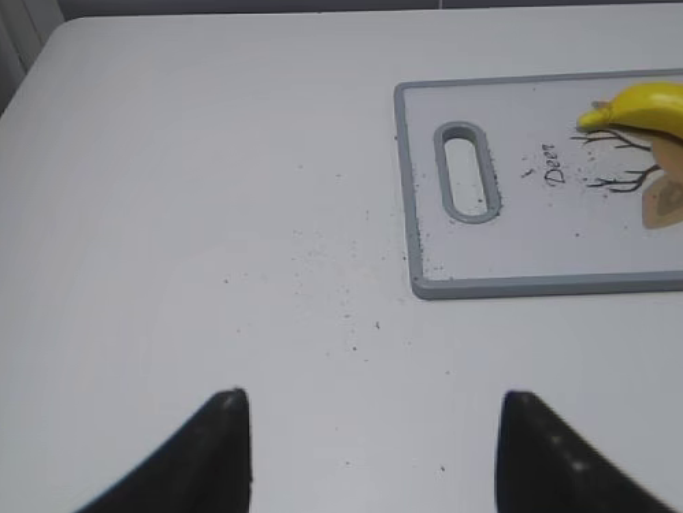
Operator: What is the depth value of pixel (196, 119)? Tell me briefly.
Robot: The camera sees pixel (196, 119) at a depth of 22.4 in.
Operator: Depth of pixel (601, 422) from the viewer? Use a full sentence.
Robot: The distance between the camera and pixel (601, 422) comes out to 14.4 in.
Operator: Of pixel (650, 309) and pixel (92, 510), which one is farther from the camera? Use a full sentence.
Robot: Of pixel (92, 510) and pixel (650, 309), the one farther from the camera is pixel (650, 309).
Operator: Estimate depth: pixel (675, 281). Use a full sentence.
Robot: From the viewpoint of this photo, pixel (675, 281) is 16.6 in away.
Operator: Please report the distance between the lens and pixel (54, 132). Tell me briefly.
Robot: Pixel (54, 132) sits 22.3 in from the camera.
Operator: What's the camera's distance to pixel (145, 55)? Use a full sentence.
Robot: From where the picture was taken, pixel (145, 55) is about 25.1 in away.
